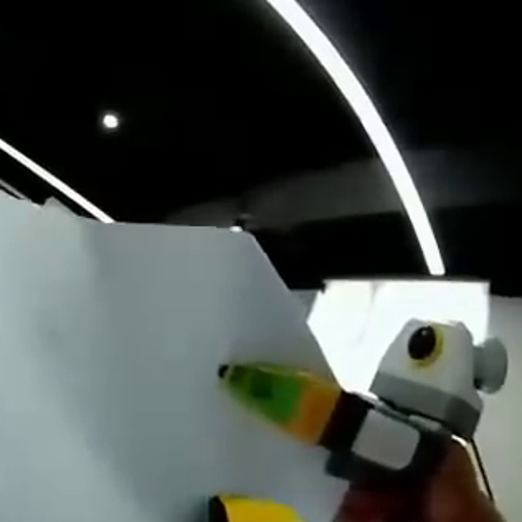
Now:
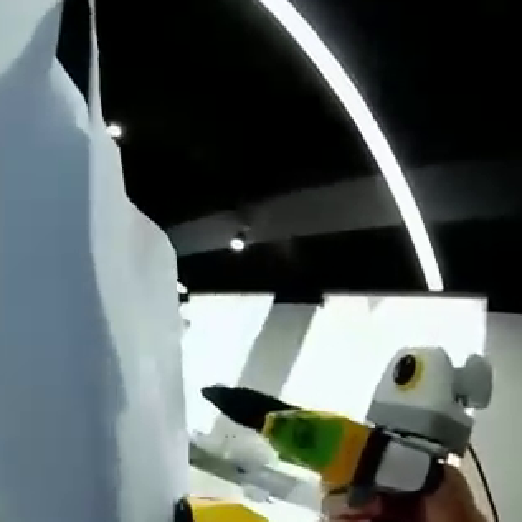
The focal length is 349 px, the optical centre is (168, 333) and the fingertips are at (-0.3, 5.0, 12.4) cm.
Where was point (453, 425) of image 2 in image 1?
[465, 408]
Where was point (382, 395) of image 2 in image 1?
[390, 368]
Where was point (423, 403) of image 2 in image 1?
[439, 383]
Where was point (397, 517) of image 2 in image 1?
[405, 504]
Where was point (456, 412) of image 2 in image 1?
[470, 395]
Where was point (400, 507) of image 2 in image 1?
[407, 492]
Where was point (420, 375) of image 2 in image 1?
[440, 352]
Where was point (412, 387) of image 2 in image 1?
[429, 364]
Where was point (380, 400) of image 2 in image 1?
[388, 373]
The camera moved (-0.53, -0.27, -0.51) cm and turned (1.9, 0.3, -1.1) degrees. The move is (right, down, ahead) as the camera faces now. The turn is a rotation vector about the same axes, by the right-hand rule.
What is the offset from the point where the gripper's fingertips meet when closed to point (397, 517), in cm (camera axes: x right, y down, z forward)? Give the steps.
In image 1: (405, 504)
Lens distortion: too large to triangulate
Depth by eye ≈ 16.3 cm
Right of the camera ≈ 14.5 cm
Down from the camera ≈ 11.7 cm
From the fingertips = (right, down, depth) - fingertips = (14.5, 11.7, 16.3) - (-0.3, 5.0, 12.4) = (14.8, 6.7, 3.9) cm
Is that point where the fingertips would close? no
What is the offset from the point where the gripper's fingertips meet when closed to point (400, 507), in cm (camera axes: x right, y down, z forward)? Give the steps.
In image 1: (407, 492)
Lens distortion: too large to triangulate
Depth by eye ≈ 16.3 cm
Right of the camera ≈ 14.6 cm
Down from the camera ≈ 11.0 cm
From the fingertips = (right, down, depth) - fingertips = (14.6, 11.0, 16.3) - (-0.3, 5.0, 12.4) = (14.9, 6.0, 3.9) cm
Is that point where the fingertips would close? no
